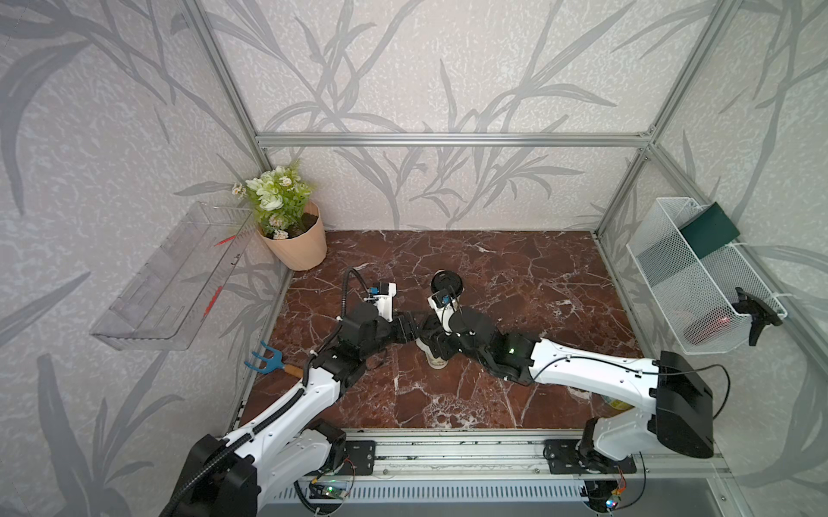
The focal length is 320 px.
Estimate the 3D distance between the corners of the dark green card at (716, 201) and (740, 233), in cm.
9.6
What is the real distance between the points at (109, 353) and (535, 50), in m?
1.11
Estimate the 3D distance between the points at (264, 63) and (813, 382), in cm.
135.9
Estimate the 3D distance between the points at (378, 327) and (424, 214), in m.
0.62
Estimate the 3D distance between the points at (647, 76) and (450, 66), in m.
0.53
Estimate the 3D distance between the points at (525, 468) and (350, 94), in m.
1.06
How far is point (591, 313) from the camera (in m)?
1.01
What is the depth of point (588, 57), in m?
0.82
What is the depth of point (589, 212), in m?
1.21
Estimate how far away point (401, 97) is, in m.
0.89
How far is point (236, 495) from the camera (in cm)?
38.8
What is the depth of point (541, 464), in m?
0.74
